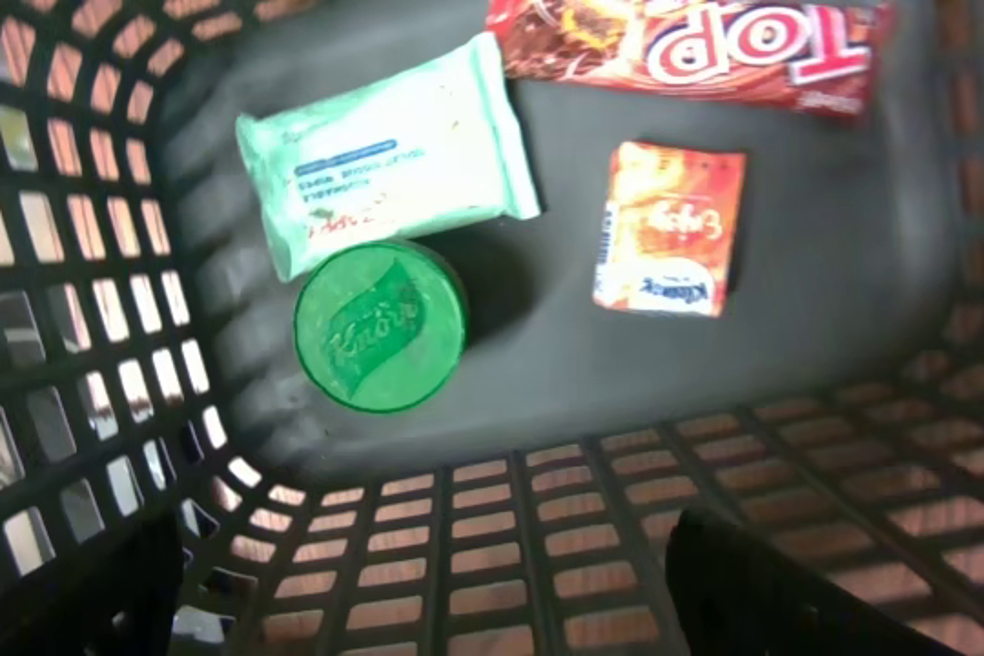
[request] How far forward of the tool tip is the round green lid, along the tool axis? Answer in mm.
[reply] about 134 millimetres
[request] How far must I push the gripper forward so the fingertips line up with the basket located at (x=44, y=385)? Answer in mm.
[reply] about 106 millimetres
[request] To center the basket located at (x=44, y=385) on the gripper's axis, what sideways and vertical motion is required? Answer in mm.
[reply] 131 millimetres to the left; 37 millimetres down
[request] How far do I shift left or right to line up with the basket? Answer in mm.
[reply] 131 millimetres to the left
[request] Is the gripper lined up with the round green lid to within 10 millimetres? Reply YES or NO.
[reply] NO
